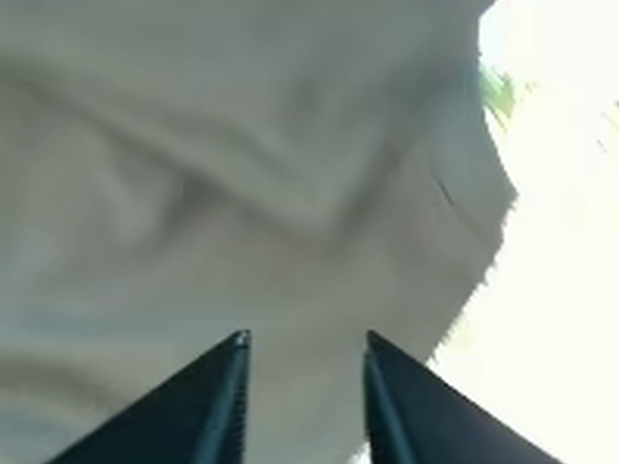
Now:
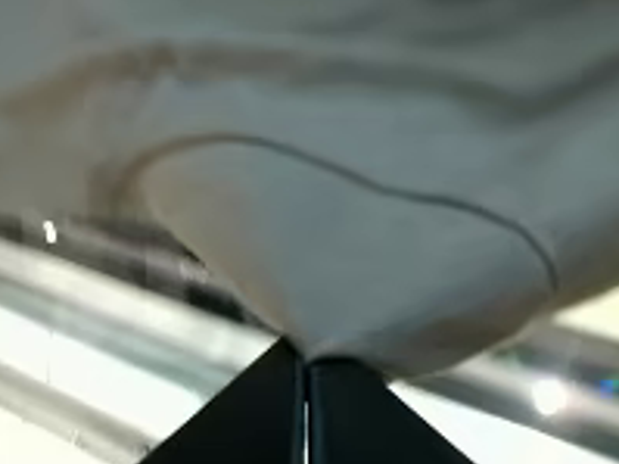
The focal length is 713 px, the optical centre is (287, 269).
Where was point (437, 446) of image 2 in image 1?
on the gripper
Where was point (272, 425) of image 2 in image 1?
on the gripper
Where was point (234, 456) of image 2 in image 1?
on the gripper
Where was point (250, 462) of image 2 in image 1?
on the gripper
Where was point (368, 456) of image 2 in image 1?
on the gripper
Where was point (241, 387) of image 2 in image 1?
on the gripper
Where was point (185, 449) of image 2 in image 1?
on the gripper
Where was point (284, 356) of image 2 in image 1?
on the gripper
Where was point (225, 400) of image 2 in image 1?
on the gripper
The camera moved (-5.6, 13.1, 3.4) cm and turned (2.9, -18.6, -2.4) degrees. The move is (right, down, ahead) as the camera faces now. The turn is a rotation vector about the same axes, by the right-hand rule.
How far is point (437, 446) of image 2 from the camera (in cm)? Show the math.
In image 1: it moves with the camera, so can't triangulate
Depth ≈ 11.0 cm
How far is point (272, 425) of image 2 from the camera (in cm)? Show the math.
In image 1: it moves with the camera, so can't triangulate
Depth ≈ 11.8 cm
